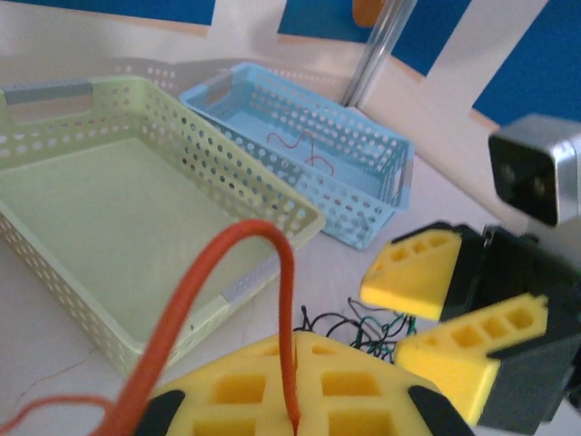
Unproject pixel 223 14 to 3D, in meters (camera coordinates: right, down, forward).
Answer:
(-0.094, -0.285, 0.496)

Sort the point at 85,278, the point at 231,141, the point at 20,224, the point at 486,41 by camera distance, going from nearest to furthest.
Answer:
the point at 20,224 < the point at 85,278 < the point at 231,141 < the point at 486,41

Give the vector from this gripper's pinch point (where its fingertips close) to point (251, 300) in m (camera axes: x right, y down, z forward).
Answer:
(-0.039, 0.045, 0.253)

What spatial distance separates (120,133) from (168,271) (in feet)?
0.682

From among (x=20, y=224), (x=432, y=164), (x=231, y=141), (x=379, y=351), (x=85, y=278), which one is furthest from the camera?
(x=432, y=164)

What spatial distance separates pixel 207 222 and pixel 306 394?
1.142 ft

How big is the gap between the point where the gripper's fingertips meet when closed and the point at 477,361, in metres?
0.083

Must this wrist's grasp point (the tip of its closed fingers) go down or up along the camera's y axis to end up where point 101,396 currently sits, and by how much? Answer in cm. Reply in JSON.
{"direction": "down", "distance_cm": 9.0}

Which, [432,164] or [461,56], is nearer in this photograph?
[461,56]

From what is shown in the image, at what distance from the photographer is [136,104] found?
42.6cm

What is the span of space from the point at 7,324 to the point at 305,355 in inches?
11.14

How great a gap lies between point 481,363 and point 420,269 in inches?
2.83

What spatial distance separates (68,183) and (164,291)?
6.43 inches

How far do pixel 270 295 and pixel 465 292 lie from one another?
0.194m

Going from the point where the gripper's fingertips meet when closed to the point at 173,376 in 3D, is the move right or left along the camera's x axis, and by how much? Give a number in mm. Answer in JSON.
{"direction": "left", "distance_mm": 92}

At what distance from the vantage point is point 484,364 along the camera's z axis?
0.133m

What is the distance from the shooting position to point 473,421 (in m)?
0.142

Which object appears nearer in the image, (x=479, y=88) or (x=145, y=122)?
(x=145, y=122)

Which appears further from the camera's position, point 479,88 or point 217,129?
point 479,88

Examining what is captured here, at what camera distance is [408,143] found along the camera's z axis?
1.780 feet

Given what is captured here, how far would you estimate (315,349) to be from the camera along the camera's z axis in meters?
0.081

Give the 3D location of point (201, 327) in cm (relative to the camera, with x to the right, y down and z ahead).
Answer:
(-5.6, 6.9, 22.3)

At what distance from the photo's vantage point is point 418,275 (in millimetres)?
201

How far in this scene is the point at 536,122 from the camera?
16.6 cm

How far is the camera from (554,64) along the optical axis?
0.559 m

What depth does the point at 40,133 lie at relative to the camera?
0.360 m

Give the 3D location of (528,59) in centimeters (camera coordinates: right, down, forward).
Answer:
(39.0, -25.9, 58.0)
